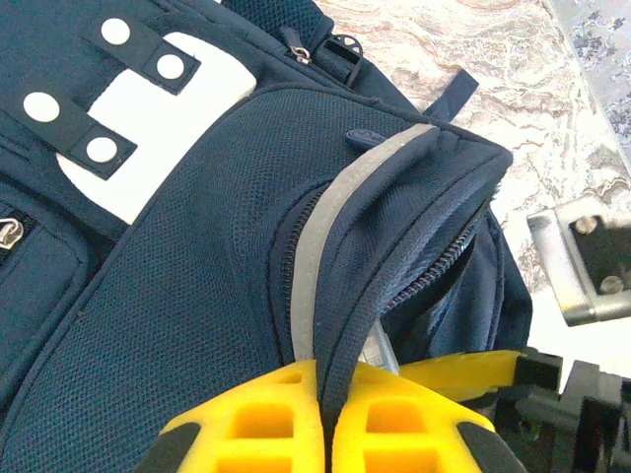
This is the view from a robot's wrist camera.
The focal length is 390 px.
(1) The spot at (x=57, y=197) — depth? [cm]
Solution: 18.9 centimeters.
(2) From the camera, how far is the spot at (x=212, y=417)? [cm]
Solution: 6.5 centimeters.
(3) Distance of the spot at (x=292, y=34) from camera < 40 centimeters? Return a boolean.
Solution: True
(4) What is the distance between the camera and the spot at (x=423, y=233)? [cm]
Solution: 8.0 centimeters.
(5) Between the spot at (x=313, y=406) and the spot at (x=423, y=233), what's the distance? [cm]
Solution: 4.0 centimeters.
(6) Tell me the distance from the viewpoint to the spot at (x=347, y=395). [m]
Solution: 0.071 meters.
